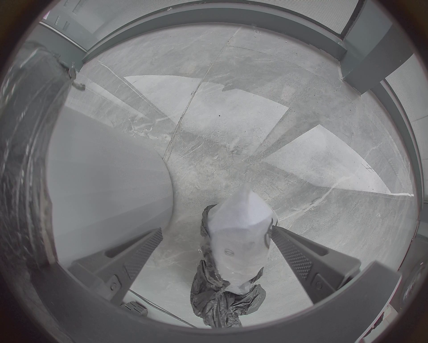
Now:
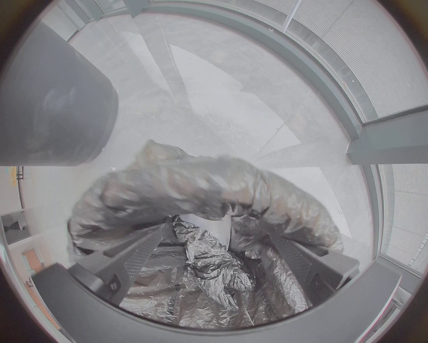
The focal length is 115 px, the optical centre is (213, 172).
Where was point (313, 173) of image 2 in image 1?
[298, 130]
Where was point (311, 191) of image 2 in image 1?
[310, 167]
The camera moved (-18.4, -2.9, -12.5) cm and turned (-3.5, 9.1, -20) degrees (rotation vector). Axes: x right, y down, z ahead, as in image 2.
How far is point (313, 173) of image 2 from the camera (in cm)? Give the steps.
Match in image 1: (298, 130)
Lens distortion: too large to triangulate
Depth ≈ 27.9 cm
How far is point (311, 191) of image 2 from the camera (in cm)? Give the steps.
Match in image 1: (310, 167)
Lens distortion: too large to triangulate
Depth ≈ 28.1 cm
